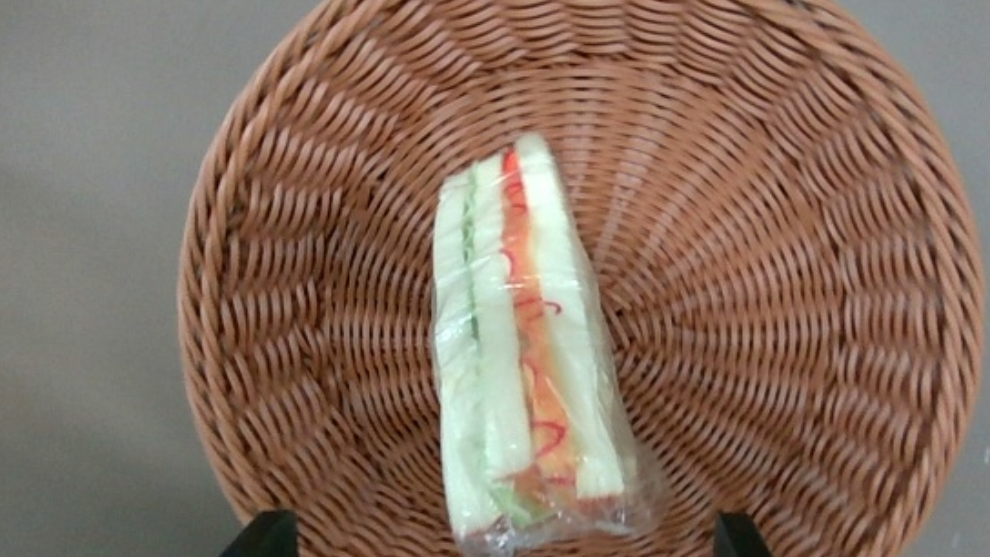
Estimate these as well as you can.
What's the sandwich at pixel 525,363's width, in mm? Just about 55 millimetres.
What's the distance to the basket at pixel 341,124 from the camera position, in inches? Depth: 10.7 inches.
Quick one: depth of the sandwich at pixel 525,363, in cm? 20.6 centimetres.
